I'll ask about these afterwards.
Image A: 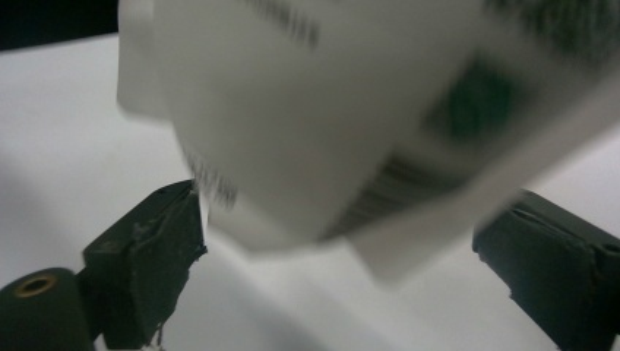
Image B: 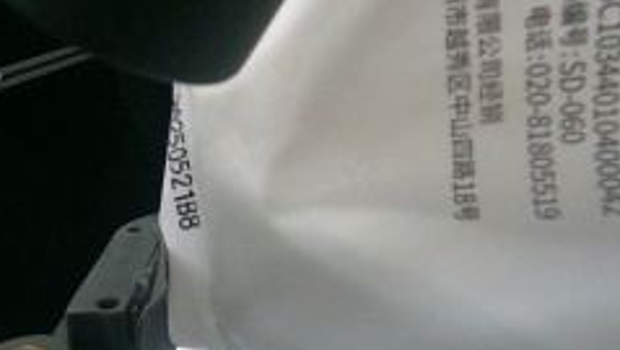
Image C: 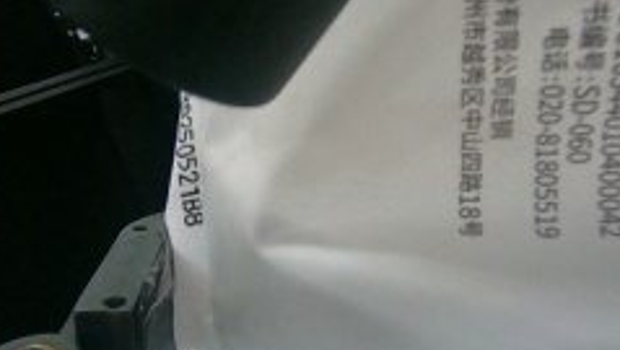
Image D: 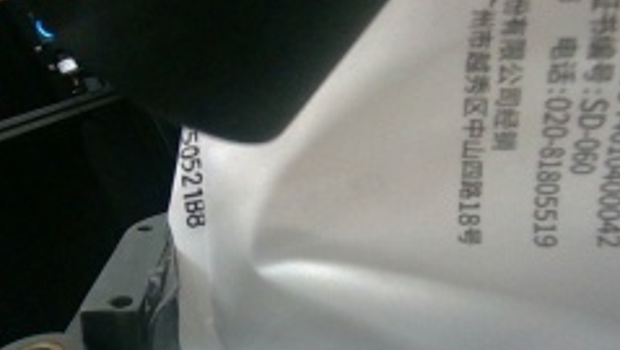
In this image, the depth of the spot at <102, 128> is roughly 1131 mm.
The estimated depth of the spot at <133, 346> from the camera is 75 mm.
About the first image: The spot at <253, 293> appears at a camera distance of 143 mm.
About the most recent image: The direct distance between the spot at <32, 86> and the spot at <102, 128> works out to 153 mm.
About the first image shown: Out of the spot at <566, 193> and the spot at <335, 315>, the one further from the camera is the spot at <566, 193>.
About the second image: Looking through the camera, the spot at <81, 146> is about 1019 mm away.
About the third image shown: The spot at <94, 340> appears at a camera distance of 78 mm.
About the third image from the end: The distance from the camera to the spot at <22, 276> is 906 mm.
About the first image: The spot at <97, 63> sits 296 mm from the camera.
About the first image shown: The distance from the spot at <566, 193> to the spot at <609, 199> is 28 mm.
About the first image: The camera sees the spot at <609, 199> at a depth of 212 mm.
